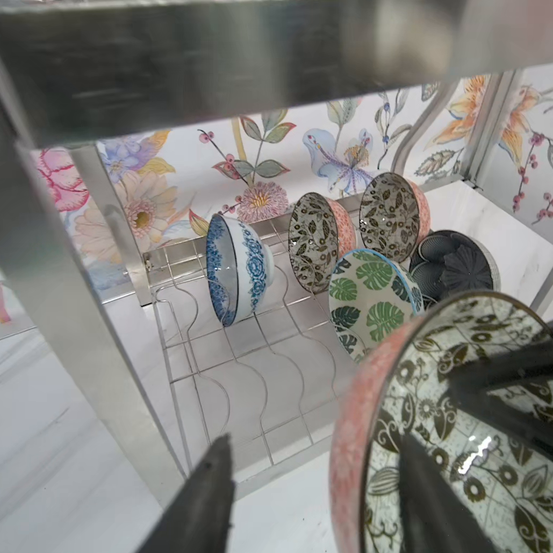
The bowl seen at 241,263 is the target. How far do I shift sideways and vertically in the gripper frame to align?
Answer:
71 mm left, 84 mm down
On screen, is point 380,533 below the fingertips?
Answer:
yes
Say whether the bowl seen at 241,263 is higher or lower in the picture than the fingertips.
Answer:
higher
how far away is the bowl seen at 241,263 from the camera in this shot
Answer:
361 mm
